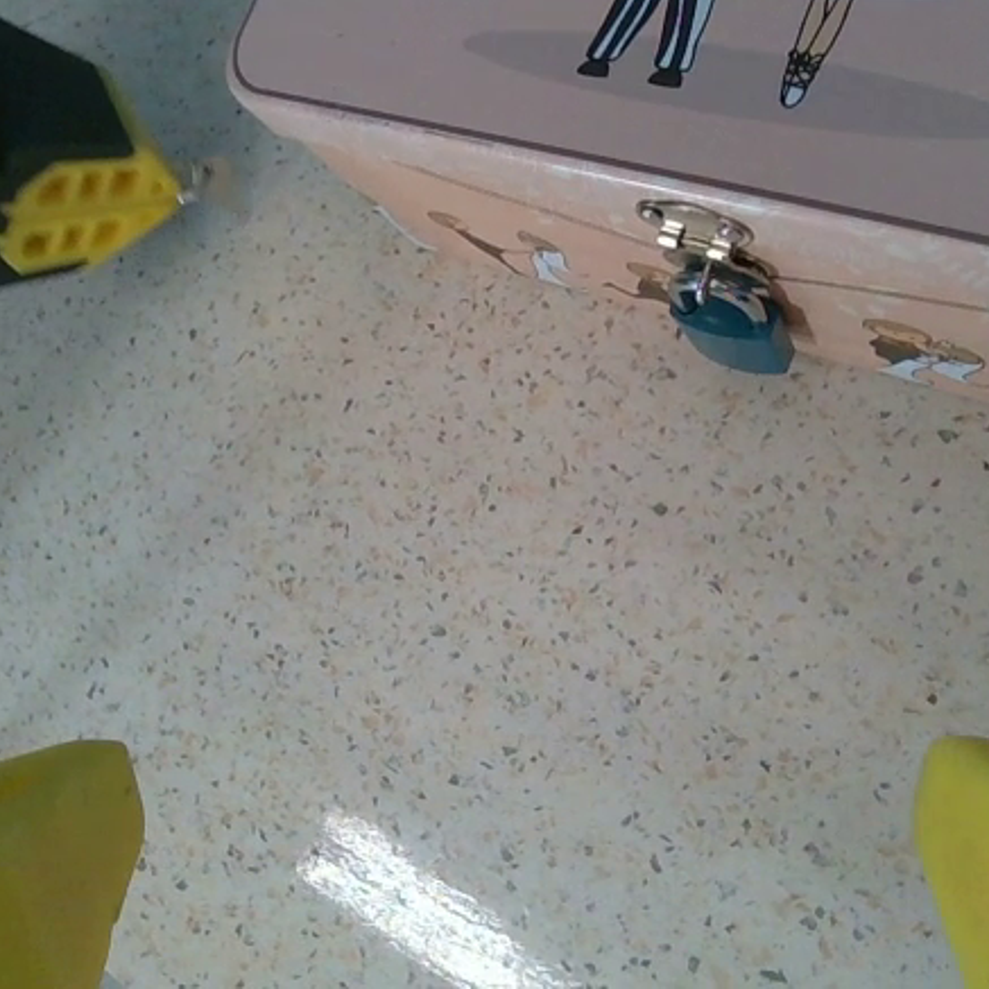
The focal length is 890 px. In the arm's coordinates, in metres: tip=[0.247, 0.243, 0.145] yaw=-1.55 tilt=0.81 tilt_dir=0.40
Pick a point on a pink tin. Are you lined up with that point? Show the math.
Pink tin: pixel (465, 39)
Going straight down, the gripper lands at: (729, 737)
Gap right in the image ≈ -0.029 m
Gap up in the image ≈ 0.140 m
Image right, in the arm's axes = (cos(yaw), sin(yaw)) = (cos(-1.55), sin(-1.55)) = (0.021, -1.000)
Image up, in the arm's axes = (-sin(yaw), cos(yaw)) = (1.000, 0.021)
Move = gap right · image right + gap up · image up = -0.029 · (0.021, -1.000) + 0.140 · (1.000, 0.021) = (0.139, 0.032) m
New position = tip + move = (0.247, 0.243) + (0.139, 0.032) = (0.386, 0.275) m
Distance to move = √(0.139² + 0.032²) = 0.143 m
Lined up (within 0.02 m)? 0.143 ≥ 0.02, so no
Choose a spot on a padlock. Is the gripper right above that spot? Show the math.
Padlock: pixel (732, 324)
Going straight down, the gripper lands at: (729, 737)
Gap right in the image ≈ 0.014 m
Gap up in the image ≈ 0.088 m
Image right, in the arm's axes = (cos(yaw), sin(yaw)) = (cos(-1.55), sin(-1.55)) = (0.021, -1.000)
Image up, in the arm's axes = (-sin(yaw), cos(yaw)) = (1.000, 0.021)
Move = gap right · image right + gap up · image up = 0.014 · (0.021, -1.000) + 0.088 · (1.000, 0.021) = (0.088, -0.012) m
New position = tip + move = (0.247, 0.243) + (0.088, -0.012) = (0.335, 0.231) m
Distance to move = √(0.088² + (-0.012)²) = 0.089 m
Lined up (within 0.02 m)? 0.089 ≥ 0.02, so no
